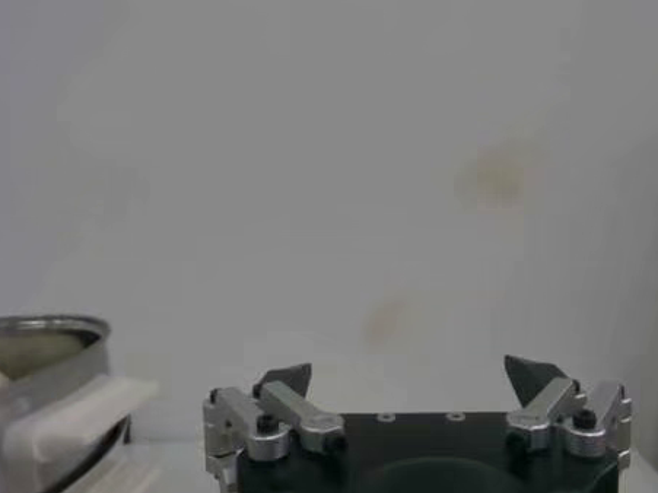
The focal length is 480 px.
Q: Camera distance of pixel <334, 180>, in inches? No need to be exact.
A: 24 inches
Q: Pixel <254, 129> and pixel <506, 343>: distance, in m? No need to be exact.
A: 0.43 meters
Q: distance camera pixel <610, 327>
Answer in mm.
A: 595 millimeters
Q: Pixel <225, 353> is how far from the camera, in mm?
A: 649 millimeters
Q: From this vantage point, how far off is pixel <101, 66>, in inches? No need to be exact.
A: 25 inches
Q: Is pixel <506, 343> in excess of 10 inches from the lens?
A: Yep
